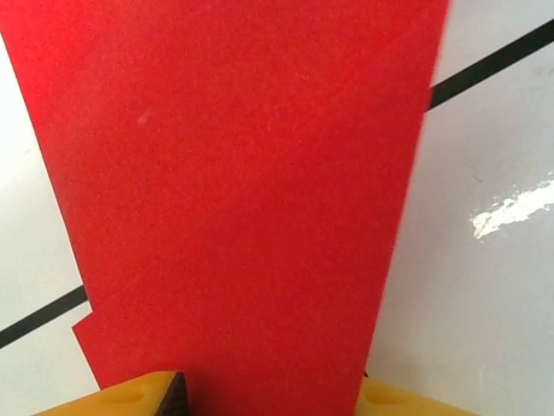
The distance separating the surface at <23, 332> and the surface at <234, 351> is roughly 0.061 m.
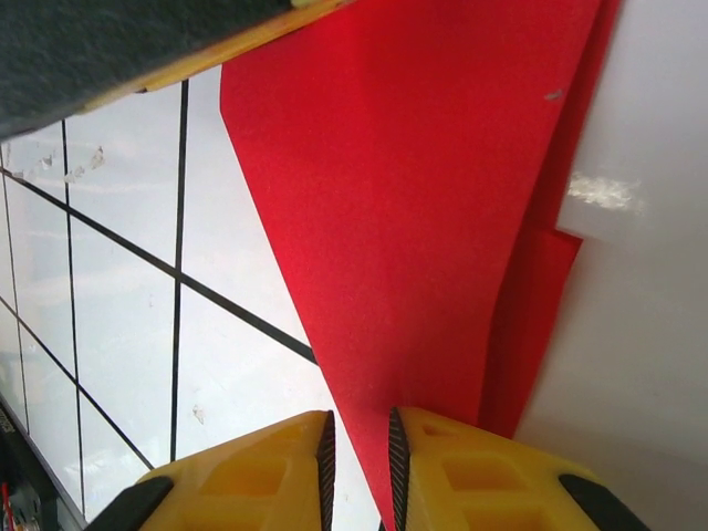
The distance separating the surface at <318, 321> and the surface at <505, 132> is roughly 0.064 m.
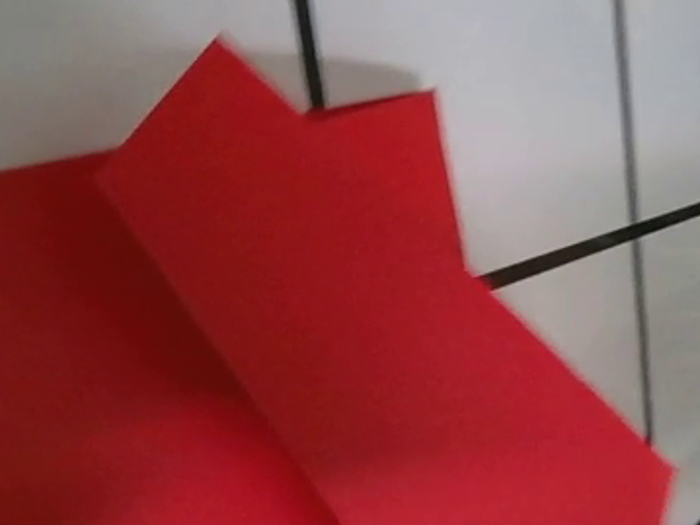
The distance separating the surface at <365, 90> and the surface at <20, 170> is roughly 0.059 m.
